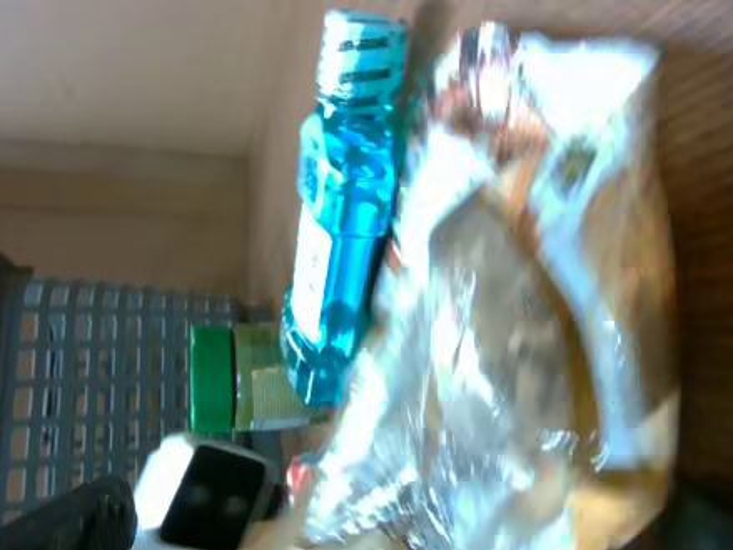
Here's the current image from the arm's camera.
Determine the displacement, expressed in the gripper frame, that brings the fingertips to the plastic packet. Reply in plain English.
I'd say 2.5 centimetres to the right, 4.9 centimetres up and 3.6 centimetres forward.
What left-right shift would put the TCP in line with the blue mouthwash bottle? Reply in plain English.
Looks like 2.0 centimetres to the left.
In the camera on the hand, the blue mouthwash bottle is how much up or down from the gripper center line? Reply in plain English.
Shift 3.0 centimetres up to line up.
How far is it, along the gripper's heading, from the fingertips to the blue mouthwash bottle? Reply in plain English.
13.6 centimetres.
